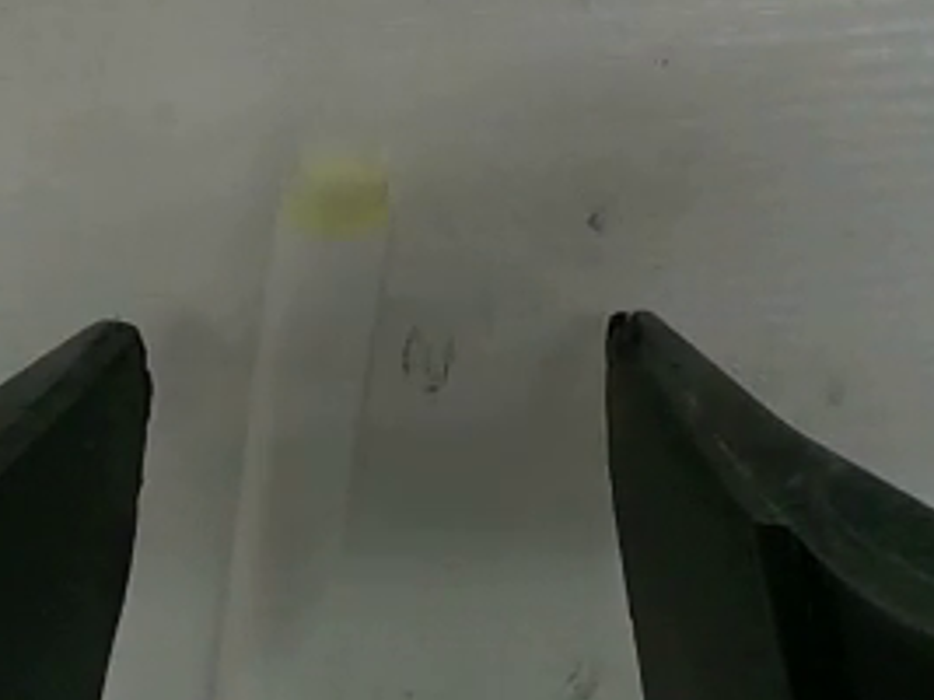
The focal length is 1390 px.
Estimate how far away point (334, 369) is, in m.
0.166
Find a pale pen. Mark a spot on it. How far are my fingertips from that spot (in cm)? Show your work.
Where the fingertips would meet: pixel (374, 346), depth ≈ 14.9 cm
Pale pen: pixel (285, 477), depth ≈ 17.1 cm
Forward = object depth - fingertip depth = 17.1 - 14.9 = 2.2 cm
Right of the fingertips ≈ -1.2 cm
Down from the fingertips ≈ 1.9 cm
Straight-line distance = √(forward² + right² + down²) = √(2.2² + (-1.2)² + 1.9²) = 3.1 cm
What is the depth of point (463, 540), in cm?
16.9
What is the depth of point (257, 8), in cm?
15.7
